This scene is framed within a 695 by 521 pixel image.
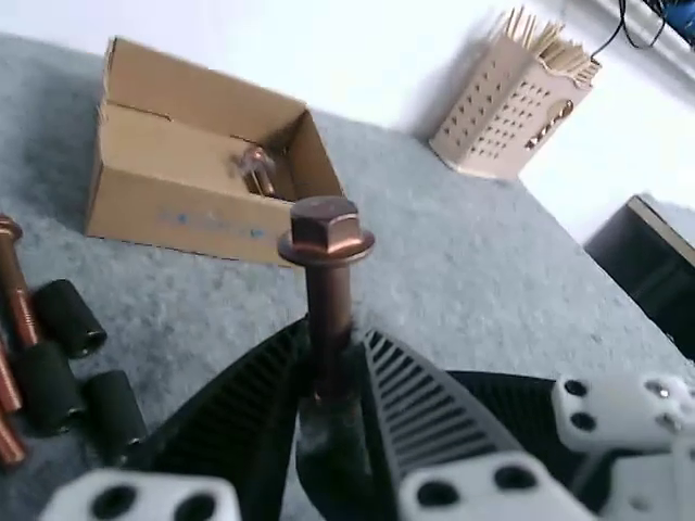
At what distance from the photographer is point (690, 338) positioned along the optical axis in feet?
3.009

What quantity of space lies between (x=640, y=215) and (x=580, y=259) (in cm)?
39.6

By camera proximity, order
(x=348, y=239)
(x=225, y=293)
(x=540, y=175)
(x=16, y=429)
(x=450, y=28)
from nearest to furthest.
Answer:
(x=348, y=239) → (x=16, y=429) → (x=225, y=293) → (x=450, y=28) → (x=540, y=175)

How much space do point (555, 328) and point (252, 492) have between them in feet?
1.395

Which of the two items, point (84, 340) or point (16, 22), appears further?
point (16, 22)

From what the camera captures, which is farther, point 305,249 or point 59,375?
point 59,375

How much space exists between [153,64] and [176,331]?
208 millimetres

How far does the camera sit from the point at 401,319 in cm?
34.7

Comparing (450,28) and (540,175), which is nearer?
(450,28)

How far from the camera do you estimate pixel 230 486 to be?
0.073 meters

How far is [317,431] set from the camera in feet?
0.399

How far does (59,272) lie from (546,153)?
2.097 feet

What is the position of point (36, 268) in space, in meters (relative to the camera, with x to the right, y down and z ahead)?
(-0.147, 0.004, 0.232)

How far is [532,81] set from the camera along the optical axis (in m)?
0.504

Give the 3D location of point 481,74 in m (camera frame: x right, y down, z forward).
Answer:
(0.146, -0.203, 0.538)

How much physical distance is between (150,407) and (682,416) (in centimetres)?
19.0

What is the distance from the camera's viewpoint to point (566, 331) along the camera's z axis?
0.454 m

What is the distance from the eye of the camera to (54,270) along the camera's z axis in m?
0.237

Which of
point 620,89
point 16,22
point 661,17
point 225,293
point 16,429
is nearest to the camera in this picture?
point 16,429

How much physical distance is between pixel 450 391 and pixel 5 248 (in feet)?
0.710

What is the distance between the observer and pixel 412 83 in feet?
1.784

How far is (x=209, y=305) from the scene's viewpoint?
26.7 cm

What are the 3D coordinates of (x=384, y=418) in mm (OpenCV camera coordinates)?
(7, 29, 90)
